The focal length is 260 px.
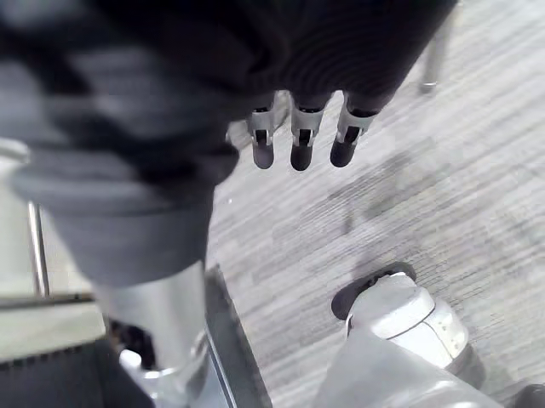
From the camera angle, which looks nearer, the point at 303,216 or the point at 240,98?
the point at 240,98

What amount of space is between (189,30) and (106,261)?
0.062 metres

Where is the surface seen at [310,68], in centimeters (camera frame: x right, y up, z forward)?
(1.1, 3.7, 6.6)

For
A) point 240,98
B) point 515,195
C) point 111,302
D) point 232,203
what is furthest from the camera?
point 232,203

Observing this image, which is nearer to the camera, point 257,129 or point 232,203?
point 257,129

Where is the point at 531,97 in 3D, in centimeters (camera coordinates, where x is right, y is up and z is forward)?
(53.2, 23.4, 50.7)

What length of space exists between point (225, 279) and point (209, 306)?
10.5cm

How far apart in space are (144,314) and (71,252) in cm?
2.9

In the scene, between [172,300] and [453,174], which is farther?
[453,174]

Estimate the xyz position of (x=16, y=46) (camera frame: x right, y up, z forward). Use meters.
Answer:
(-0.048, 0.032, 0.048)

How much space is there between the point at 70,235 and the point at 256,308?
609 mm

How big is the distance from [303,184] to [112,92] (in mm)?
606

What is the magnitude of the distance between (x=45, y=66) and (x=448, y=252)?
631mm

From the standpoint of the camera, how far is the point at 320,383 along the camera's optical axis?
0.560 metres

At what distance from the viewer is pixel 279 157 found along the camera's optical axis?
26.57 inches

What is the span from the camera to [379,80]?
8.8 centimetres

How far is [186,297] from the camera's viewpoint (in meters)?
0.087

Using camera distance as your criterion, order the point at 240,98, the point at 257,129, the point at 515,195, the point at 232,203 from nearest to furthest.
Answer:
the point at 240,98 → the point at 257,129 → the point at 515,195 → the point at 232,203

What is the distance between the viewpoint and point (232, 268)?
67.2cm

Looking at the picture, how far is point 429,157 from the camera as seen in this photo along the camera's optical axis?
0.554 meters

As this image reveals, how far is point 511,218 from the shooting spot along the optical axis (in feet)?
1.616

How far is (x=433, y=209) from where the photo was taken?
539 mm

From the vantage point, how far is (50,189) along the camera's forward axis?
2.38 inches
